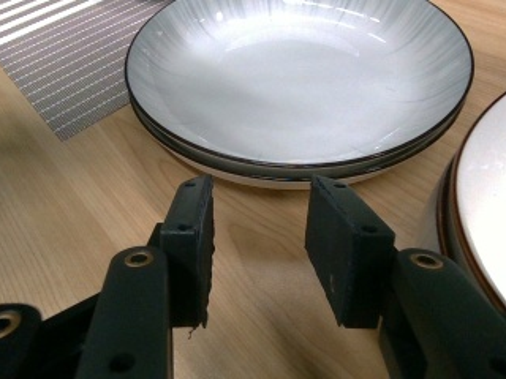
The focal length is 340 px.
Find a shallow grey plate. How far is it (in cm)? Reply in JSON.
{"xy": [299, 79], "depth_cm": 21.1}
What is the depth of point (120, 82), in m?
0.24
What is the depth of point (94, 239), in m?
0.17
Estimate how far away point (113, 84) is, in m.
0.24
